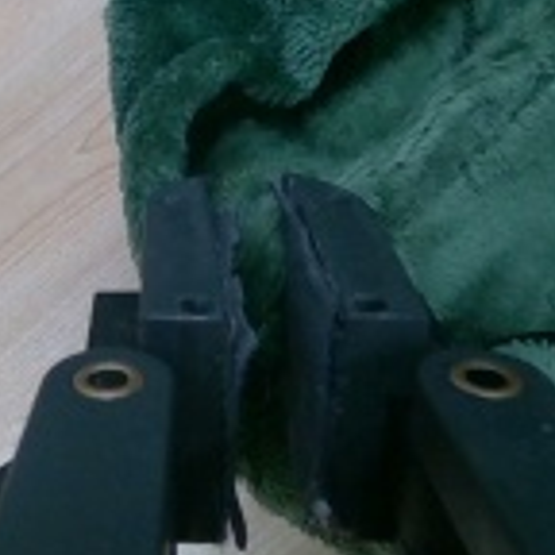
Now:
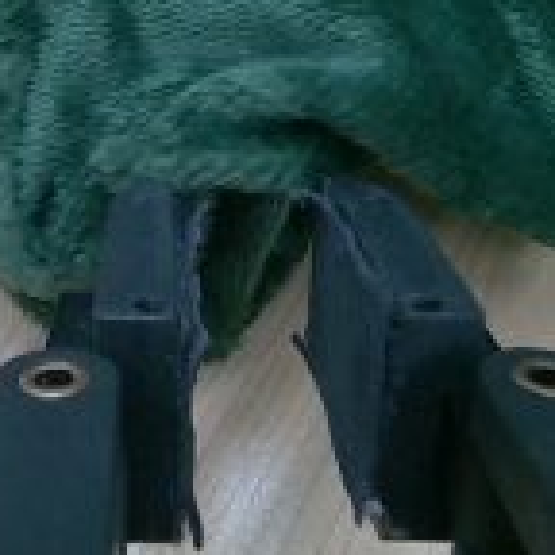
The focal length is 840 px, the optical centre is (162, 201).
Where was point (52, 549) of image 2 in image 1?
on the gripper
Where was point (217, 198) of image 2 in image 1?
moved
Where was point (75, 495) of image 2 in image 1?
on the gripper
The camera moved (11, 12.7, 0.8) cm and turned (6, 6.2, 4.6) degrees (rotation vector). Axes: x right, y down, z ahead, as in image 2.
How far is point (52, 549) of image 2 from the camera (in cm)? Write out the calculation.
Match in image 1: it moves with the camera, so can't triangulate
Depth by eye ≈ 5.4 cm
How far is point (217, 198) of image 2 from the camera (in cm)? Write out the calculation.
Match in image 1: it moved, so can't triangulate
Depth by eye ≈ 10.2 cm
